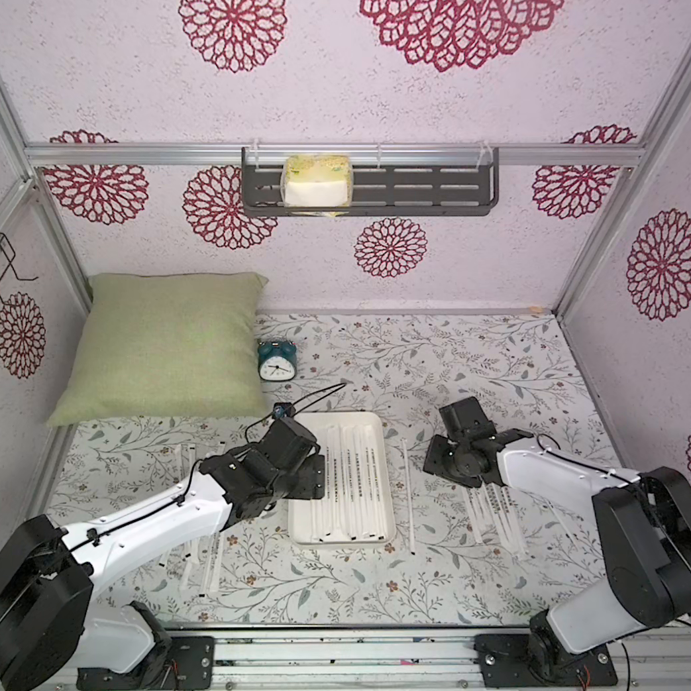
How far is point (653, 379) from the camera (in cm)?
97.9
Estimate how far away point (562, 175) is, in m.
1.022
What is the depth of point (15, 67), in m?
0.845
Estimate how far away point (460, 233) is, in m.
1.129
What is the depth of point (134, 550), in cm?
48.3
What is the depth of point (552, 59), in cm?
84.6
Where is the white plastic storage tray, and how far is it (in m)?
(356, 508), 0.914 m
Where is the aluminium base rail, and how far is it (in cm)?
(250, 665), 76.5 cm
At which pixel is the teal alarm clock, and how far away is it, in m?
(277, 360), 1.069 m
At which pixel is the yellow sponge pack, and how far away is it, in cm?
(313, 183), 92.1 cm
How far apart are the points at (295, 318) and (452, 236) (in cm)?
41.6
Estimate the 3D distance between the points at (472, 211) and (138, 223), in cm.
70.3
